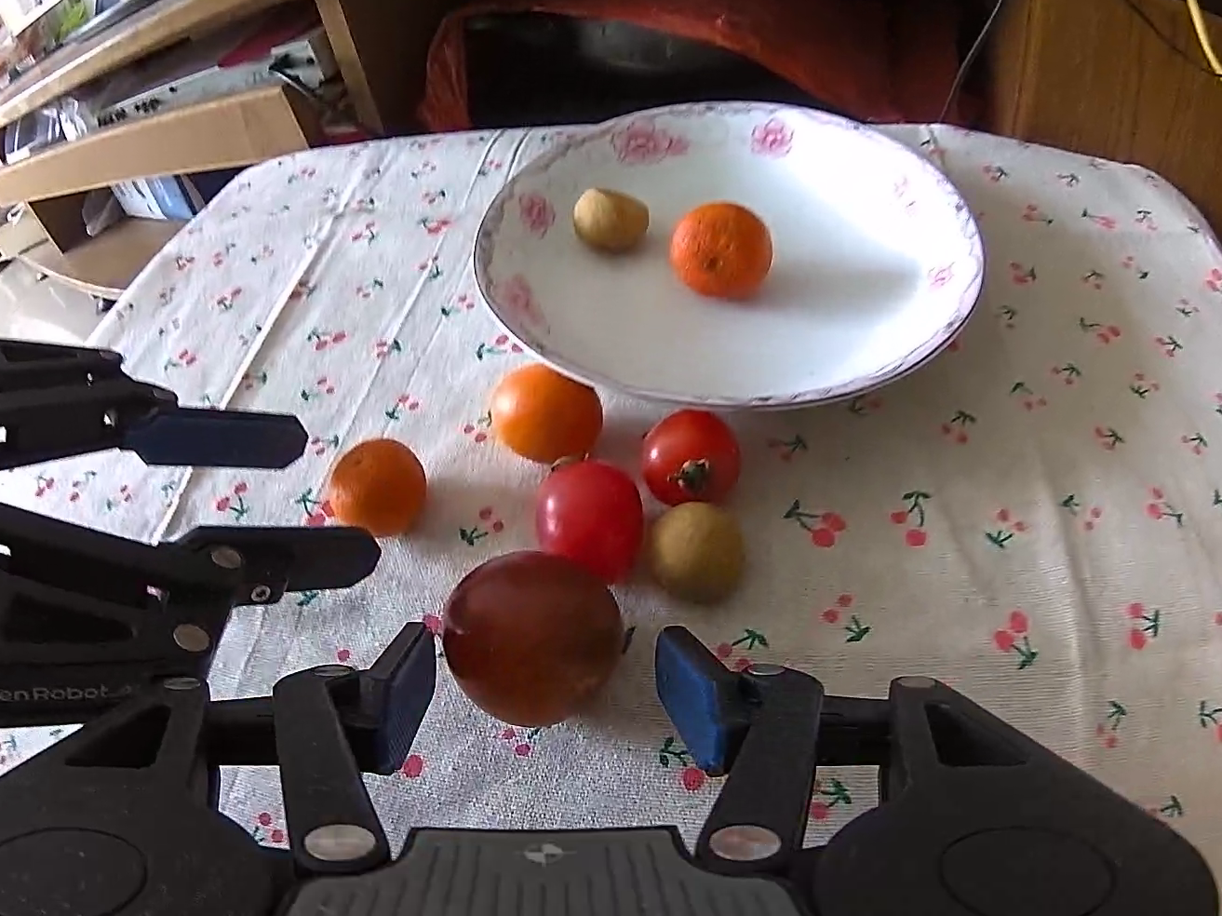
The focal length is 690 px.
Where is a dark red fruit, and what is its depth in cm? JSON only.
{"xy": [533, 637], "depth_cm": 12.9}
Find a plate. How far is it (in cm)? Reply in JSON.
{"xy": [899, 367], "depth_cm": 17.1}
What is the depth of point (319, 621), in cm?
19.8
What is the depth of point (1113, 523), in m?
0.159
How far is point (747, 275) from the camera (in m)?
0.220
